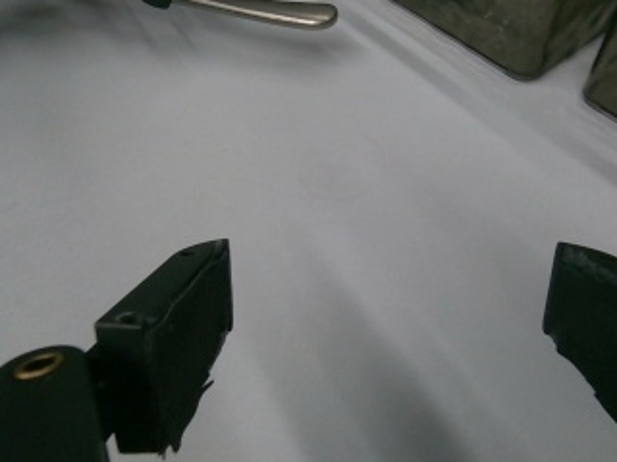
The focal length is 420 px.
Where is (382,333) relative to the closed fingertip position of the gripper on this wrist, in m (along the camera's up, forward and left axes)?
(-0.030, 0.035, -0.007)

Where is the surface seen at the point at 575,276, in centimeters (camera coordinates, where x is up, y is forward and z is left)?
(-0.9, 8.1, -5.5)

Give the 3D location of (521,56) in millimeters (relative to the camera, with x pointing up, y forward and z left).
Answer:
(81, 186, -99)

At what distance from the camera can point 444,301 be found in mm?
147

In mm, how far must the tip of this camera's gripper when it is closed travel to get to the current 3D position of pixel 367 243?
55

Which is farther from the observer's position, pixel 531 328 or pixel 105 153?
pixel 105 153

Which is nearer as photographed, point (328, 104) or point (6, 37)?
point (328, 104)

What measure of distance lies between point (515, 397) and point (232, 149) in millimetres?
161

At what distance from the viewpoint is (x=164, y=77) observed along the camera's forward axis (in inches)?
9.89

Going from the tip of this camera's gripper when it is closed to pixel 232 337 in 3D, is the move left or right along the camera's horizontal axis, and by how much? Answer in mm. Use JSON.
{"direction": "left", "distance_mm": 47}

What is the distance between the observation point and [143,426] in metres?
0.07

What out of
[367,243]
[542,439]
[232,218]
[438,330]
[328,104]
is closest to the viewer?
[542,439]

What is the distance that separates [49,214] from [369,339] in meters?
0.17

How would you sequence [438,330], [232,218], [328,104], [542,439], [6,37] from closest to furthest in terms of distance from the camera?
1. [542,439]
2. [438,330]
3. [232,218]
4. [328,104]
5. [6,37]

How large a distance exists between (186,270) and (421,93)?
0.17 meters

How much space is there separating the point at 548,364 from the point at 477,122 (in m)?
0.11

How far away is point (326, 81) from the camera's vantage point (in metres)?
0.22

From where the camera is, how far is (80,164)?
22.6 centimetres

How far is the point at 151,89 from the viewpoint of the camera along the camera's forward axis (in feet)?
0.81

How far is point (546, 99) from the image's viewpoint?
18.5 cm

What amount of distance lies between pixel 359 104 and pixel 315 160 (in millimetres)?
40

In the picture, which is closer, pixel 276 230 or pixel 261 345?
pixel 261 345

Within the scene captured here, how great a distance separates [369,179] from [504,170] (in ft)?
0.19

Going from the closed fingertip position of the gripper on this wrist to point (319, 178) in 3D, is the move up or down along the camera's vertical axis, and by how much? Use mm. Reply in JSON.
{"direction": "up", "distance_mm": 30}

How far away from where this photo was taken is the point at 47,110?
25.7 cm

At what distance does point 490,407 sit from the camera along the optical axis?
126 mm

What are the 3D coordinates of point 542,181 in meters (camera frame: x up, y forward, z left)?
(0.020, 0.163, -0.096)
